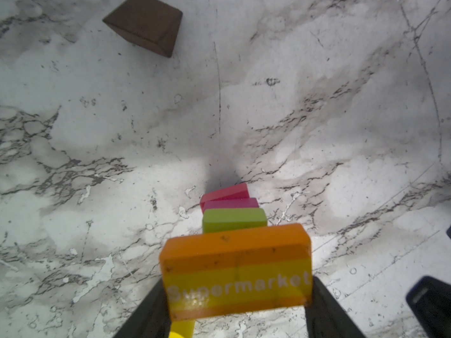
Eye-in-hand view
fingertips to the dark brown wedge at (144, 22) along approach axis - 7.7 cm
the dark brown wedge at (144, 22) side-to-side offset - 4.9 cm left
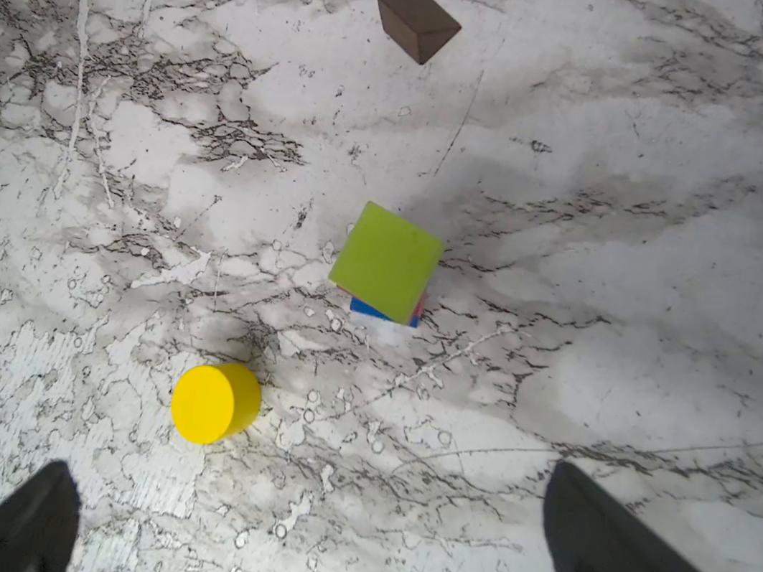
fingertips to the yellow cylinder along approach axis - 8.7 cm
the dark brown block side-to-side offset - 5.2 cm right
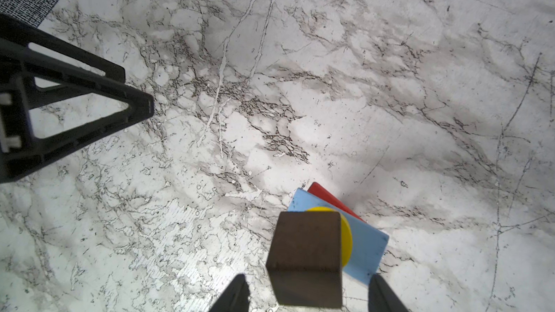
fingertips to the dark brown cube at (307, 254) along approach axis - 0.6 cm
